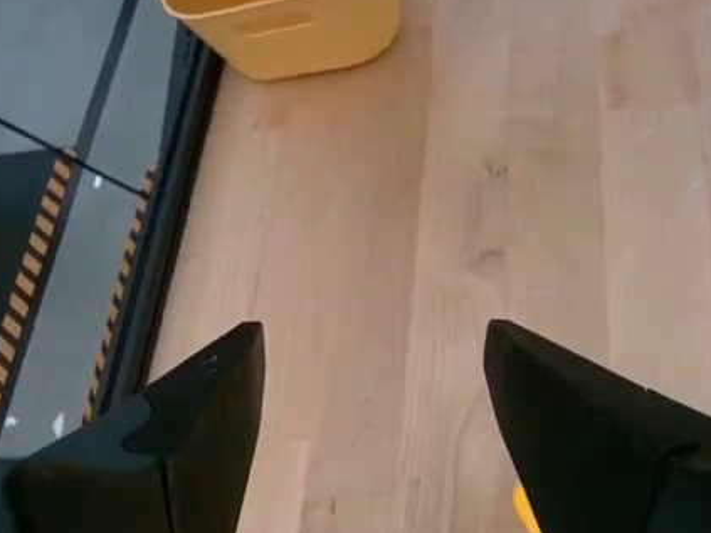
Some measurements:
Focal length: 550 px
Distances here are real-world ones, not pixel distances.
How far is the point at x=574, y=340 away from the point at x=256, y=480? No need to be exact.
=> Approximately 174 millimetres.
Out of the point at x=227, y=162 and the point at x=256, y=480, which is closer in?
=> The point at x=256, y=480.
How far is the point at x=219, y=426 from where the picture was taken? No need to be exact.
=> Approximately 74 millimetres.
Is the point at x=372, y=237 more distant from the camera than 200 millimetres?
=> Yes.
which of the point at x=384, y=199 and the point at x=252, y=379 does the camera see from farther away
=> The point at x=384, y=199.
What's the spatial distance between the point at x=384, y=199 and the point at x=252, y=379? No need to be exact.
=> Approximately 236 millimetres.
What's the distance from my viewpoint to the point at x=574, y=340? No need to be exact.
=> Approximately 260 millimetres.
